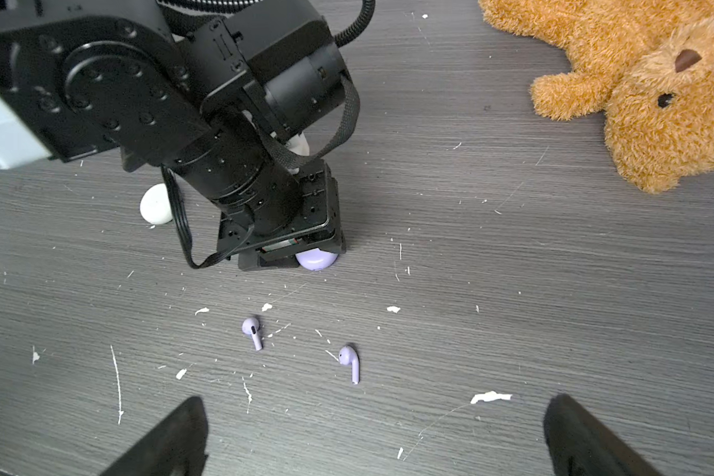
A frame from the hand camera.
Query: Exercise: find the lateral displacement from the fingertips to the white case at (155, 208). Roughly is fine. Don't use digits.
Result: Left by twenty-seven centimetres
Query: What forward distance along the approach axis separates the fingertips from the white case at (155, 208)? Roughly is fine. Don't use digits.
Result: Thirty-two centimetres
